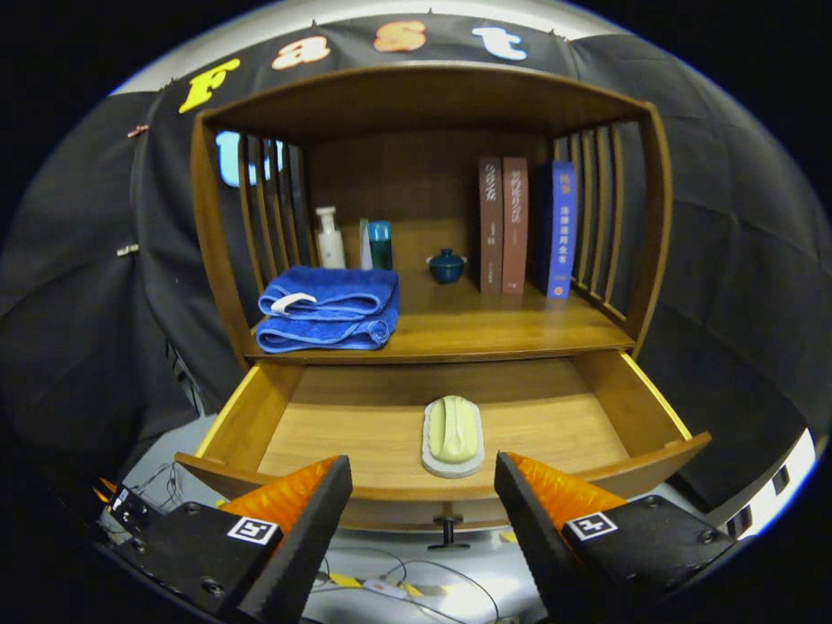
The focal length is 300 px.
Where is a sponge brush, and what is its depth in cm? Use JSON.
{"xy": [453, 436], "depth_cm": 31.5}
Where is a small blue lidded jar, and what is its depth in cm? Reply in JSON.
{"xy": [448, 265], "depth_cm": 50.0}
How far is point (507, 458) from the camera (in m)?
0.13
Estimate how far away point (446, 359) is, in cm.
33.9
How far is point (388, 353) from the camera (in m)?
0.34
